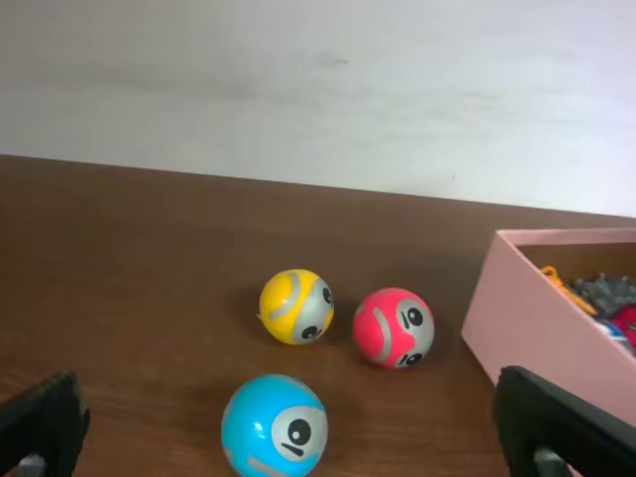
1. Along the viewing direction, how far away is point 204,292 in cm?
Point 204,292 is at a depth of 39.8 cm.
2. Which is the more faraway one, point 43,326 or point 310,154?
Of point 43,326 and point 310,154, the more remote from the camera is point 310,154.
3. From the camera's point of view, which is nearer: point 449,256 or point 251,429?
In the comparison between point 449,256 and point 251,429, the closer to the camera is point 251,429.
